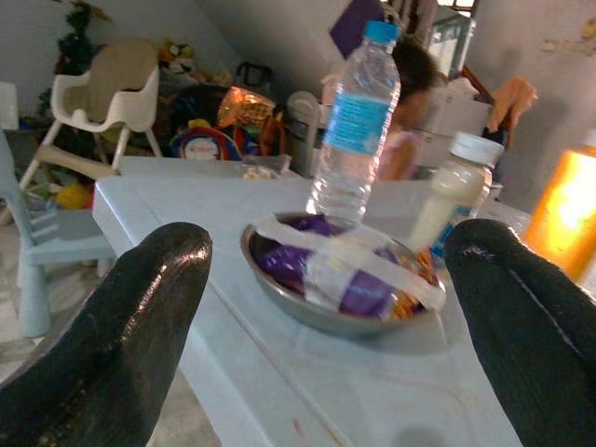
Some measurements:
Can you tell how far the point at (505, 280) is from the camera, in millimetres? Answer in a sentence.
=> The range from the camera to the point at (505, 280) is 76 millimetres.
what is distance of the point at (347, 132) to the camera
In millimetres, please. Answer in a sentence.
=> The point at (347, 132) lies at roughly 369 millimetres from the camera.
What is the distance between the camera and the point at (376, 43), in millimetres? Answer in a sentence.
=> From the viewpoint of this photo, the point at (376, 43) is 348 millimetres away.
I need to know which of the point at (137, 268) and the point at (396, 384) is farther from the camera. Answer in a sentence.
=> Of the point at (137, 268) and the point at (396, 384), the more remote from the camera is the point at (396, 384).
distance camera the point at (362, 419)
In millimetres, please. Answer in a sentence.
=> The depth of the point at (362, 419) is 198 millimetres.
The point at (525, 269) — depth, in millimetres? Answer in a sentence.
=> Along the camera's viewing axis, the point at (525, 269) is 73 millimetres out.
